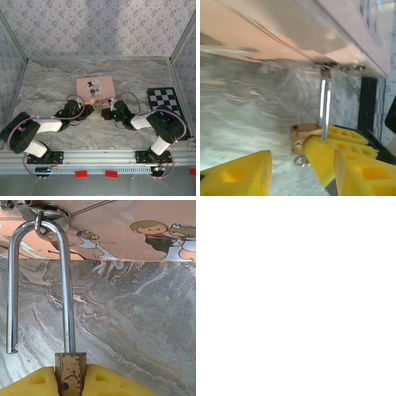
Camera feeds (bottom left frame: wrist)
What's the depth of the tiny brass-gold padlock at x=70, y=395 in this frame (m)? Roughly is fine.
0.08 m.
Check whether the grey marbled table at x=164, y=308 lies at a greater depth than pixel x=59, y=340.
No.
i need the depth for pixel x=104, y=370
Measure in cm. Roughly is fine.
9 cm.
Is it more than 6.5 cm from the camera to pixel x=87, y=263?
Yes.
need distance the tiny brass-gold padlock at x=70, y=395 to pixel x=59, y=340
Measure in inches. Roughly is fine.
3 in.
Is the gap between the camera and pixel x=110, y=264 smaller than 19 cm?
Yes.
